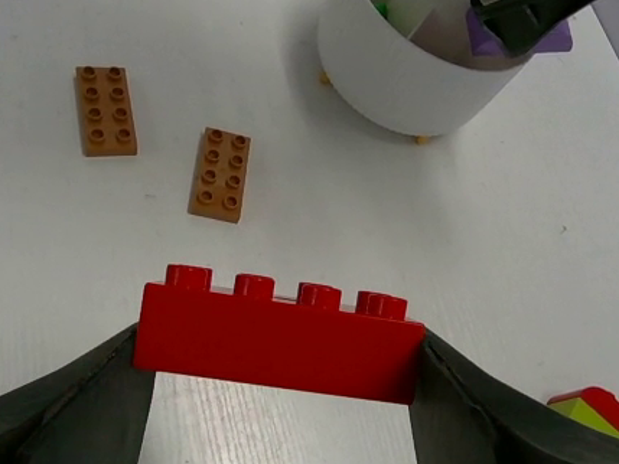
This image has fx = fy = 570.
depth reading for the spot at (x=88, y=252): 33.3 cm
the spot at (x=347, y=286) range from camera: 38.0 cm
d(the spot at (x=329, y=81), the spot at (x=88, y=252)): 23.1 cm
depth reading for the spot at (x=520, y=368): 39.5 cm
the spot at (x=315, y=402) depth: 33.7 cm
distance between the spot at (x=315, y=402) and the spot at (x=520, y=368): 15.8 cm
